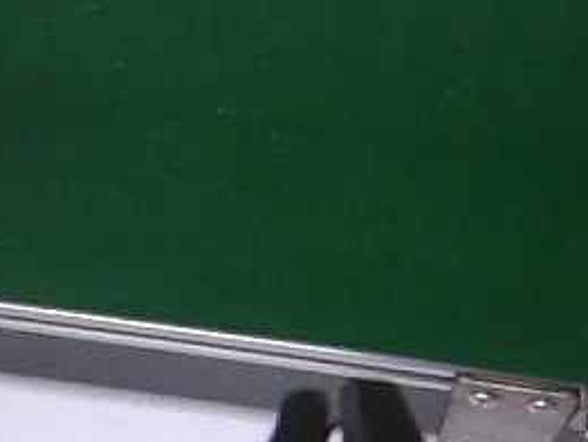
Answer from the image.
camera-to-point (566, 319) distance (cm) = 30
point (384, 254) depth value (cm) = 31
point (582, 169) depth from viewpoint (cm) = 32
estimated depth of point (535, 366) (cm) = 29
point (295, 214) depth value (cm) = 31
